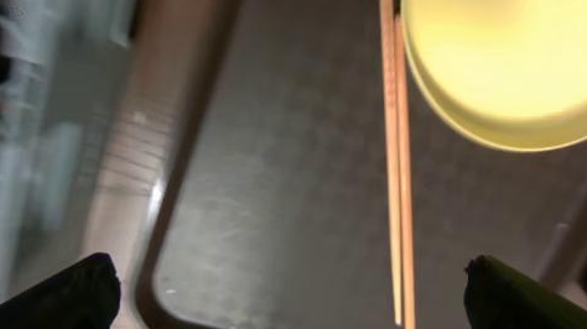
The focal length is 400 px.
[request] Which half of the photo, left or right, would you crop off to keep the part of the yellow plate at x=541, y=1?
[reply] Left.
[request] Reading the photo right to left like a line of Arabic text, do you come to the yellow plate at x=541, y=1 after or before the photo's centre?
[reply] Before.
